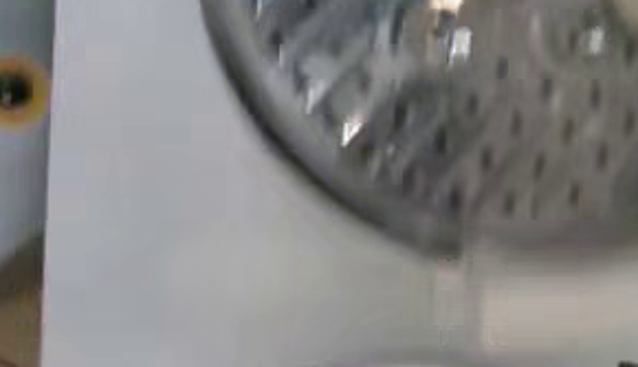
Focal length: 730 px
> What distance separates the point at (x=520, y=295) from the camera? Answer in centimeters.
It's 49.3cm away.
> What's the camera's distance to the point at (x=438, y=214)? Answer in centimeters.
Somewhere near 33.8cm.
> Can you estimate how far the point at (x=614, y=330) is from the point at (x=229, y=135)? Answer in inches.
Best guess: 11.9in.
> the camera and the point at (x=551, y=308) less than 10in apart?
no
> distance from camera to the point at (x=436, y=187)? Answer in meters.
The point at (x=436, y=187) sits about 0.340m away.
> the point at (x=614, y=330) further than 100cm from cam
no
